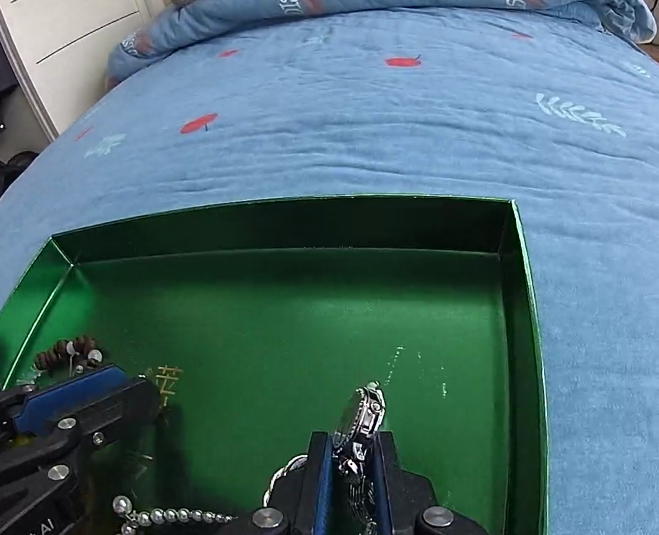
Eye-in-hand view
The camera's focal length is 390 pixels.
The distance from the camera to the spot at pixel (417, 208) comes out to 7 in.
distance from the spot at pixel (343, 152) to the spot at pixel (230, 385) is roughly 8 in
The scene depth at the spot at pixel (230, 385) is 6 in.
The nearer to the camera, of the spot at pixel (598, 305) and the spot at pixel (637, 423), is the spot at pixel (637, 423).
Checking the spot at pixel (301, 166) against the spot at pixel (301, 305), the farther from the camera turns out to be the spot at pixel (301, 166).
